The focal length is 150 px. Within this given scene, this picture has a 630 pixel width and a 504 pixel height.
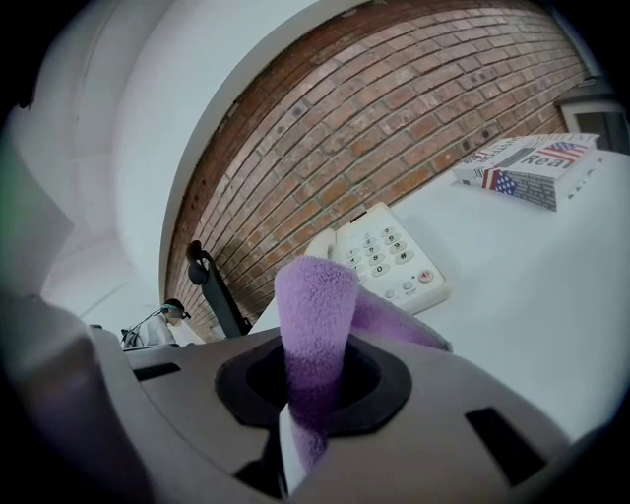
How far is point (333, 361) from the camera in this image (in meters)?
0.062

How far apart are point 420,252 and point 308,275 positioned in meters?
0.126

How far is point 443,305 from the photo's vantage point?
10.3cm

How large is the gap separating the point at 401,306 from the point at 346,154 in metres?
0.472

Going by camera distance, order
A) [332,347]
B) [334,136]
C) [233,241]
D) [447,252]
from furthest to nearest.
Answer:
[233,241]
[334,136]
[447,252]
[332,347]

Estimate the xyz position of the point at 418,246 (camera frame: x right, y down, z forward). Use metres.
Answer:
(0.108, -0.004, 0.138)

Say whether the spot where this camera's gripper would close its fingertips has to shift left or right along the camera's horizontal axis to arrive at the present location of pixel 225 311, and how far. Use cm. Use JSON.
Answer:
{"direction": "left", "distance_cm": 38.6}

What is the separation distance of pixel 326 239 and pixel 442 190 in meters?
0.314

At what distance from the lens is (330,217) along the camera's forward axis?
0.525 metres

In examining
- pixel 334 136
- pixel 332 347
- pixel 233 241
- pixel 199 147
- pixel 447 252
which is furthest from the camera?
pixel 233 241

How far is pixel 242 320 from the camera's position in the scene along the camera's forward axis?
0.554 metres

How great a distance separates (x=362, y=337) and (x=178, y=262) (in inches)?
61.52

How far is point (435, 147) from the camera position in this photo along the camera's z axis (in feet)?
1.086

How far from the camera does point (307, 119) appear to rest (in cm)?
40.1

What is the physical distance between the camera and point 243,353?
54 millimetres

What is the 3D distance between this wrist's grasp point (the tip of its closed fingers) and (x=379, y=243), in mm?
135

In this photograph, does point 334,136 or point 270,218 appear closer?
point 334,136

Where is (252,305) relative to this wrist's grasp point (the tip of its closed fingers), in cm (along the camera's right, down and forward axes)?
(-41.6, 31.1, 80.1)

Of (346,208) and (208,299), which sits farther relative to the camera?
(208,299)

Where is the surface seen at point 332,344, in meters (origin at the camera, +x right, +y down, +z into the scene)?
(0.007, 0.043, 0.062)

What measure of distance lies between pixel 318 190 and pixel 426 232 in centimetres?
37.9

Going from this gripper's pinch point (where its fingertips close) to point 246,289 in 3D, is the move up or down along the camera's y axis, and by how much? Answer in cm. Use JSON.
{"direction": "down", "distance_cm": 18.8}

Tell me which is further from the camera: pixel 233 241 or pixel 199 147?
pixel 233 241

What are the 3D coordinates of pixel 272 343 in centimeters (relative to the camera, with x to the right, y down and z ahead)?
(-2.2, 4.7, 6.7)

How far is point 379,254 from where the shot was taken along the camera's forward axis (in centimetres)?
17.3

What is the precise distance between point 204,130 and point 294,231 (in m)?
0.565

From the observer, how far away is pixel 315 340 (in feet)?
0.198
